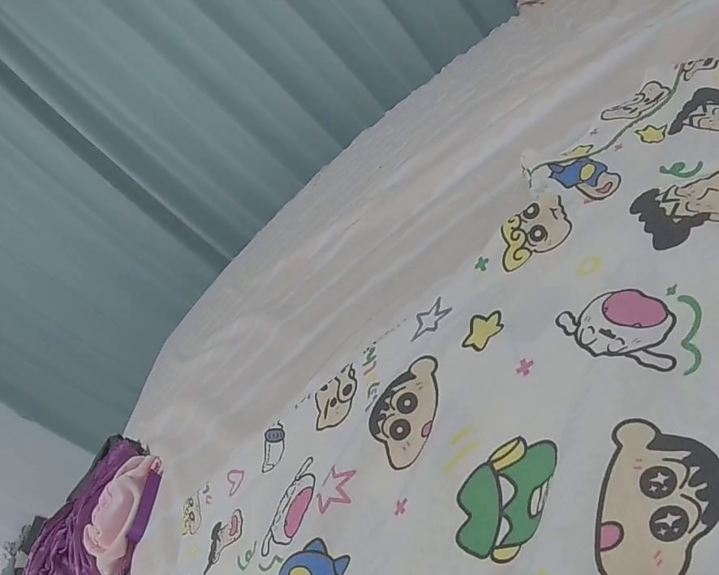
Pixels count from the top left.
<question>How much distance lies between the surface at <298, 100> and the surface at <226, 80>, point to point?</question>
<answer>9.9 in</answer>
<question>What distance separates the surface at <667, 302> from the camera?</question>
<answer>5.1 in</answer>
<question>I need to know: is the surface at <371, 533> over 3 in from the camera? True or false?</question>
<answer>true</answer>
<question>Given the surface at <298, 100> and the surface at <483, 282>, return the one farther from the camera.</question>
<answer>the surface at <298, 100></answer>
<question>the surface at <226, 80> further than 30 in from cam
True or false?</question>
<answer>true</answer>
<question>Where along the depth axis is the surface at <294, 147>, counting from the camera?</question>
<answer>61.2 in</answer>
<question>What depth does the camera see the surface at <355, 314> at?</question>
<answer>13.5 in</answer>
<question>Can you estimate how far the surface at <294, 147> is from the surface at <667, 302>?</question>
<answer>61.0 in</answer>
